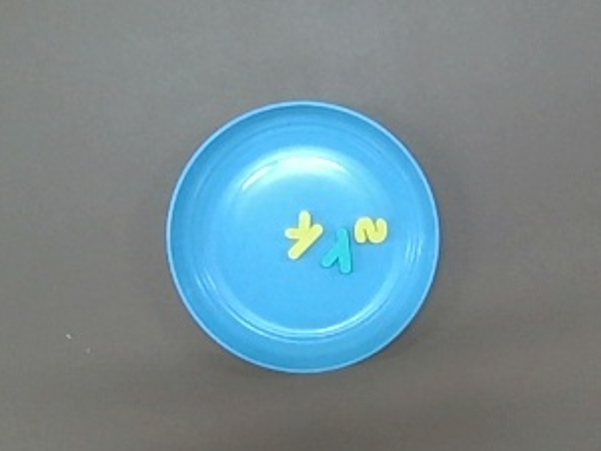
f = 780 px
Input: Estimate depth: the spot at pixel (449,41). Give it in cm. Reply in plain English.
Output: That's 57.8 cm.
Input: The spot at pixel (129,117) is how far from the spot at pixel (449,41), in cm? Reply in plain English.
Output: Around 24.3 cm, point to point.
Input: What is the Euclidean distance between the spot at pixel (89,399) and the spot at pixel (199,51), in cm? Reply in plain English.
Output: Close to 27.9 cm.
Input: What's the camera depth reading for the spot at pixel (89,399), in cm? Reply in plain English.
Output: 60.6 cm from the camera.
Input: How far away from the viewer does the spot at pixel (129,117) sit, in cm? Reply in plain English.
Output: Approximately 58.9 cm.
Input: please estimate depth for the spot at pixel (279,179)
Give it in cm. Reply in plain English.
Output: Around 58.3 cm.
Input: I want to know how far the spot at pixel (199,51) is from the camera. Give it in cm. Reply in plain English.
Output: About 58.4 cm from the camera.
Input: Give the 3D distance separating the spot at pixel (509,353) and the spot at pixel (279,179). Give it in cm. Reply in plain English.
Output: They're about 22.3 cm apart.
